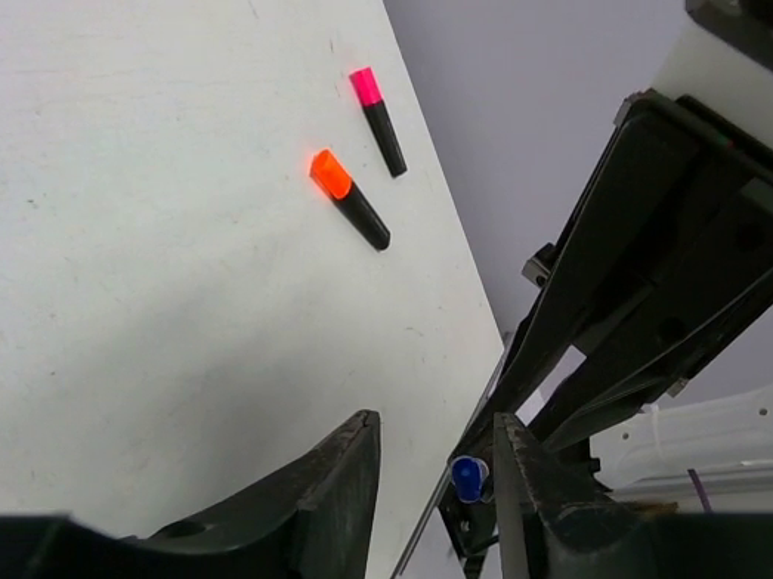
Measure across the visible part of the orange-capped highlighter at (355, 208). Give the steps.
Actual size ≈ 10.7 cm
Edges: (315, 156), (387, 248)
Apparent size = sqrt((387 - 315)^2 + (248 - 156)^2) = 117 px
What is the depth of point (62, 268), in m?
0.272
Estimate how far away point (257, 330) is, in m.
0.385
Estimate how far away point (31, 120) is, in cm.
27.1
